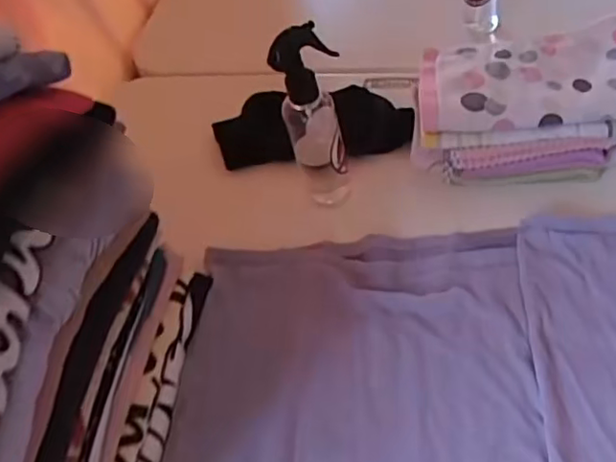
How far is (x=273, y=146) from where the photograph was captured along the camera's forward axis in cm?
64.2

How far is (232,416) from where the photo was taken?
19.77 inches

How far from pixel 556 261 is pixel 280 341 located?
25.0 centimetres

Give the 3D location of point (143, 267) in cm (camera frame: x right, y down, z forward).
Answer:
(-12.3, 2.6, 50.3)

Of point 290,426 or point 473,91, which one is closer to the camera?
point 290,426

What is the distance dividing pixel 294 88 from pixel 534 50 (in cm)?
25.6

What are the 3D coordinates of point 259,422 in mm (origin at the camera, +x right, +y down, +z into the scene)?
(-33, 144, 495)

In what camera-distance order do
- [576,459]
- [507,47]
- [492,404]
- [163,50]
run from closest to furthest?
[576,459]
[492,404]
[507,47]
[163,50]

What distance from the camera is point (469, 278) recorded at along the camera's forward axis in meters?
0.529

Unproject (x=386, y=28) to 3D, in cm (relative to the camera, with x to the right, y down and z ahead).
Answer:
(13.3, -34.4, 97.8)

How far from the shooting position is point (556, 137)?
0.529 meters

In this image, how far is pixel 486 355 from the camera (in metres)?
0.488

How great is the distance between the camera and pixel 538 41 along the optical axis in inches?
22.34

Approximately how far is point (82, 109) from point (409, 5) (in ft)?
2.273

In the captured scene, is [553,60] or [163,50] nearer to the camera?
[553,60]

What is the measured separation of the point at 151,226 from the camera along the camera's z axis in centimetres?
51.8

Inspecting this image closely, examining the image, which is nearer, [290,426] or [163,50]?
[290,426]

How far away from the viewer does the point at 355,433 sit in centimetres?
48.0

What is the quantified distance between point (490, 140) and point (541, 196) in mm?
128

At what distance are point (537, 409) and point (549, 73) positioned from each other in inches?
12.36

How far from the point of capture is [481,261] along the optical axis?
0.535 m

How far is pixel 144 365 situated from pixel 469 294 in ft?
0.872

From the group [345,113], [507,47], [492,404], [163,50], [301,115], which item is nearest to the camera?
[492,404]
